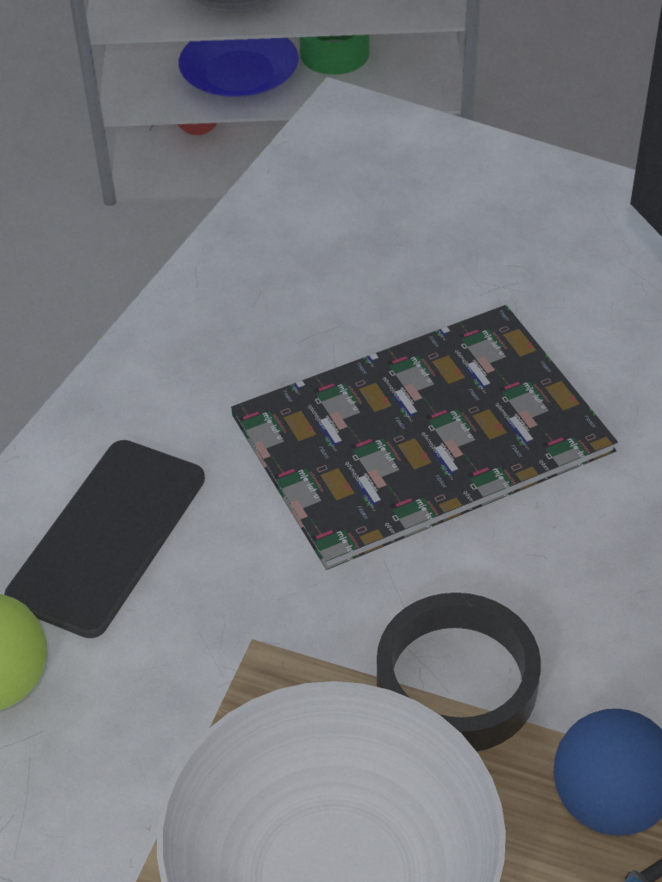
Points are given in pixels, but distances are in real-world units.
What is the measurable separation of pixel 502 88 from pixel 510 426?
1.671m

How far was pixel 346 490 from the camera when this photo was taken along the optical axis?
100.4cm

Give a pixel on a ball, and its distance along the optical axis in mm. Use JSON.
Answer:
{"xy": [611, 772], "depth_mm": 810}

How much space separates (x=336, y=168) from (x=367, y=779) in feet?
1.771

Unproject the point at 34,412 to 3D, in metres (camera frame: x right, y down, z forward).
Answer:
(-0.404, -0.039, 2.146)

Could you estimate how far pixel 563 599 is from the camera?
95.7 cm

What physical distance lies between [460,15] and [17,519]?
144.0cm

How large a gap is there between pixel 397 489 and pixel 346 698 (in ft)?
0.606

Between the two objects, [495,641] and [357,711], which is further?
[495,641]

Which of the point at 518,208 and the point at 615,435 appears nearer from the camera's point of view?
the point at 615,435

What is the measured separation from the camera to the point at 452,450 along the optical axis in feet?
3.357

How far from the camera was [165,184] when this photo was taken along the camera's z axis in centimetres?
244.7

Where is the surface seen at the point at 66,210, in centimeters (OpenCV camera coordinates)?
(-40.7, -35.5, 241.9)

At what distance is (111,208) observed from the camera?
2420 mm

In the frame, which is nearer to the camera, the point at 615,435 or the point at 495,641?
the point at 495,641

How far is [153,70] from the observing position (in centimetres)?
240.2

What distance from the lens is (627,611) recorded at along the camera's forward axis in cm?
95.0

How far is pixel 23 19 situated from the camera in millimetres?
2757
